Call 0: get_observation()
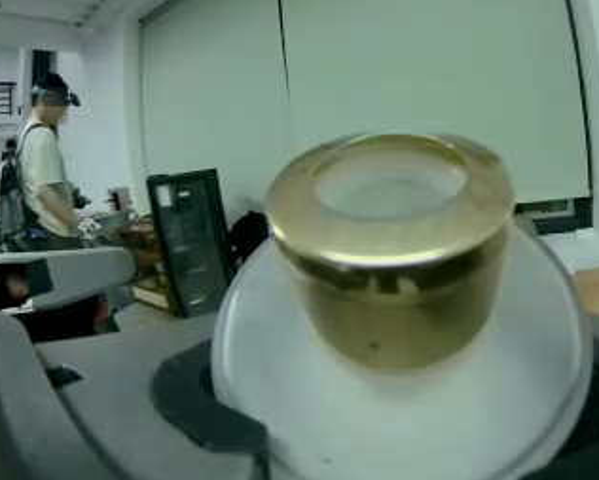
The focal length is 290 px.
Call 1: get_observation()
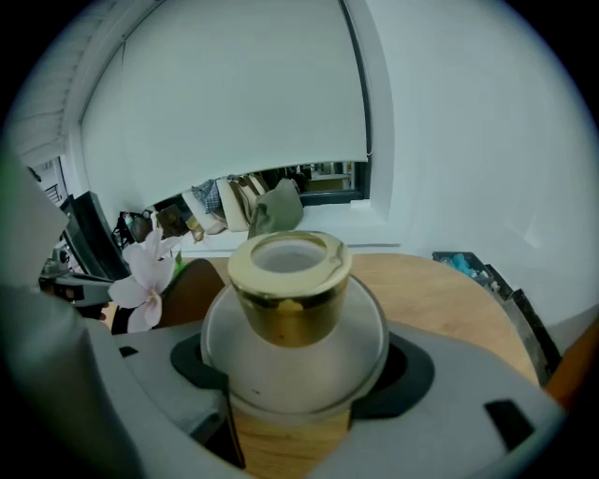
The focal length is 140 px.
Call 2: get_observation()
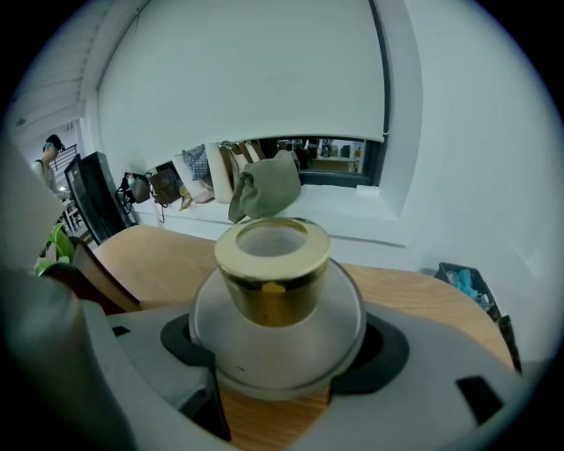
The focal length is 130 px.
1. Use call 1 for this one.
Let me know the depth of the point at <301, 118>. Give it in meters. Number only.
0.520
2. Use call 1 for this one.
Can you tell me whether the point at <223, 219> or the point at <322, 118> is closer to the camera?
point at <322, 118>
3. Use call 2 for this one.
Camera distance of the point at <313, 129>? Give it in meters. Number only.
0.454
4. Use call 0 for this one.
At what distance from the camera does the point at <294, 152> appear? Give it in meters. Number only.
1.852
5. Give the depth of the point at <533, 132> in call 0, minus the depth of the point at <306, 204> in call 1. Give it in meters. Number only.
0.178
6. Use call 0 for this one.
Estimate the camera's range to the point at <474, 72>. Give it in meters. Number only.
1.099
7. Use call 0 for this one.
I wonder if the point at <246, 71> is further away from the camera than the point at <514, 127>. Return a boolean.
true
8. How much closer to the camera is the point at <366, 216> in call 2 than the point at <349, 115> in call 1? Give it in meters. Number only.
0.097
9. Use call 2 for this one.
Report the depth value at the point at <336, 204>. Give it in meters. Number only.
0.469
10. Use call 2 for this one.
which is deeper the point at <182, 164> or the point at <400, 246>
point at <182, 164>
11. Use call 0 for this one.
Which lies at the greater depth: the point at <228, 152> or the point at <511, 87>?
point at <228, 152>
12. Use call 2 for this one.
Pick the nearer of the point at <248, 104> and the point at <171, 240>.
point at <171, 240>
